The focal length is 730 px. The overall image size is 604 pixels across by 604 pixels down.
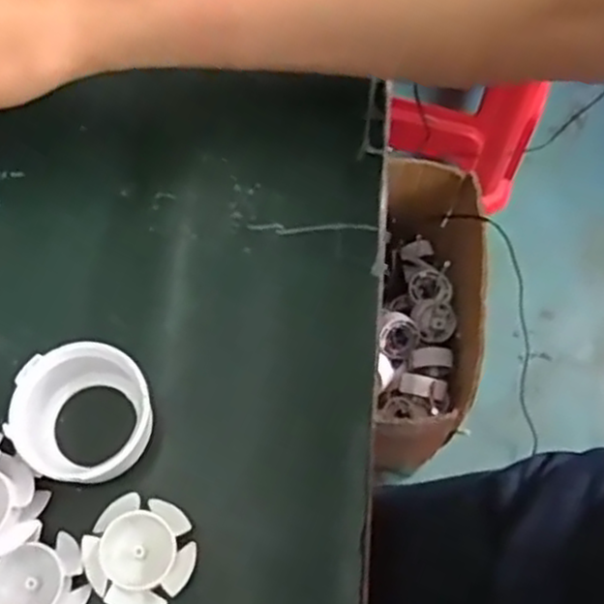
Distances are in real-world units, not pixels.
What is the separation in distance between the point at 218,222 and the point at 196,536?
0.470ft

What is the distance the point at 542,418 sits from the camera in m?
1.08

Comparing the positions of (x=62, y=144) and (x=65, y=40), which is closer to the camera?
(x=65, y=40)

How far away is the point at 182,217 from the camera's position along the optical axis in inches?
13.45

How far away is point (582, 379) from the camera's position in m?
1.12

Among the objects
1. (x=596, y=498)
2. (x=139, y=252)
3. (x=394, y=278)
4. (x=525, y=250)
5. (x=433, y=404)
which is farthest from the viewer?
(x=525, y=250)

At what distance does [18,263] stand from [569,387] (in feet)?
3.12

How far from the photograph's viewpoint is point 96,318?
319mm

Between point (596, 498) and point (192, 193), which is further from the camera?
point (596, 498)

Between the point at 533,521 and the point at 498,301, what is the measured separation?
2.282ft

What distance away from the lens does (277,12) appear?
310 millimetres

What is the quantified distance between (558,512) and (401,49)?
303 mm

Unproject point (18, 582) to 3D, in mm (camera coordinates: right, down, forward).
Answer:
(-109, 108, 271)

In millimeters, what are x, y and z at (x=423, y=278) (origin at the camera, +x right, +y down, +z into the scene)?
(158, -31, 987)

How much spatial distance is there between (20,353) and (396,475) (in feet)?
2.64

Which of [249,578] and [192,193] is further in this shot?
[192,193]

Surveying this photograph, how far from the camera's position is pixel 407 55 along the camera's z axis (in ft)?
1.08

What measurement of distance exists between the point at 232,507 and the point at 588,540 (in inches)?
10.18

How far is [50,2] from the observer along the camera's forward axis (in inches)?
11.71

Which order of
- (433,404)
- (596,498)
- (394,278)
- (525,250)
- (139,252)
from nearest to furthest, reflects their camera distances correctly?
(139,252) < (596,498) < (433,404) < (394,278) < (525,250)

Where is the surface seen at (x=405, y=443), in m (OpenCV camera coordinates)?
(0.119, 0.167, 0.871)

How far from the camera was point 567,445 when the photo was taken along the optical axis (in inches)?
42.08

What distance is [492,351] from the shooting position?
3.700 feet
